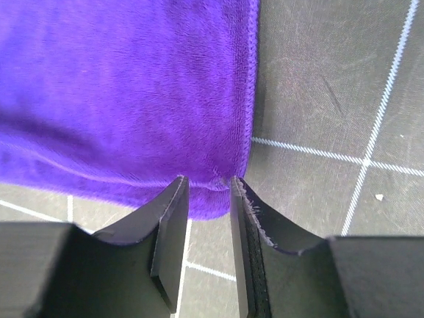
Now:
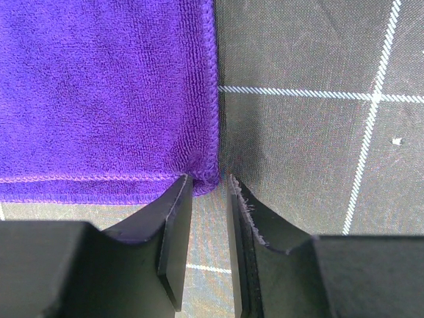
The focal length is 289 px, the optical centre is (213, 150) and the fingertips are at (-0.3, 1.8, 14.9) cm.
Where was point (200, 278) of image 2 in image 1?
[214, 282]
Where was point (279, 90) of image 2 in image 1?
[295, 146]
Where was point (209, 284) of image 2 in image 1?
[221, 288]
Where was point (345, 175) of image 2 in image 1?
[338, 217]
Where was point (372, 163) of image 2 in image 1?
[359, 211]
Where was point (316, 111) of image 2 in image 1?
[320, 165]
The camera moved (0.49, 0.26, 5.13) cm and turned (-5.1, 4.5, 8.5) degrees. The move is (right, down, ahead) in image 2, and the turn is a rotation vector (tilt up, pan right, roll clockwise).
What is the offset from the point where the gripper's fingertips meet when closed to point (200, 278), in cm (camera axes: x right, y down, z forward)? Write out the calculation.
Same point in image 1: (214, 282)
Lens distortion: small
Corrected for the turn = (214, 282) rotated by (5.1, -4.5, -8.5) degrees = (209, 252)
Disparity in y = 252 - 278 = -26 px
Pixels from centre = 252 - 150 = 102 px
Depth = (focal length × move down - pixels from centre × move ahead) / disparity = (289 × 0.26 - 102 × 5.13) / (-26) = (75.14 - 523.26) / (-26) = -448.12 / (-26) = 17.2 cm
Right of the camera = (x - centre x) × depth / focal length = (200 - 213) × 17.2 / 289 = -0.8 cm
Down from the camera = (y - centre y) × depth / focal length = (278 - 150) × 17.2 / 289 = 7.6 cm
Offset = (right, down, depth) - fingertips = (-0.8, 7.6, 17.2) - (-0.3, 1.8, 14.9) = (-0.5, 5.8, 2.3) cm
Is that point where the fingertips would close? no
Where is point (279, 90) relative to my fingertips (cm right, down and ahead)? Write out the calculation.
Same point in image 1: (295, 146)
Lens distortion: small
Corrected for the turn = (295, 146) rotated by (5.1, -4.5, -8.5) degrees = (268, 110)
Disparity in y = 110 - 90 = 20 px
Pixels from centre = 110 - 150 = -40 px
Depth = (focal length × move down - pixels from centre × move ahead) / disparity = (289 × 0.26 - (-40) × 5.13) / 20 = (75.14 - (-205.2)) / 20 = 280.34 / 20 = 14.0 cm
Right of the camera = (x - centre x) × depth / focal length = (279 - 213) × 14.0 / 289 = 3.2 cm
Down from the camera = (y - centre y) × depth / focal length = (90 - 150) × 14.0 / 289 = -2.9 cm
Offset = (right, down, depth) - fingertips = (3.2, -2.9, 14.0) - (-0.3, 1.8, 14.9) = (3.5, -4.7, -0.9) cm
Is that point where the fingertips would close? no
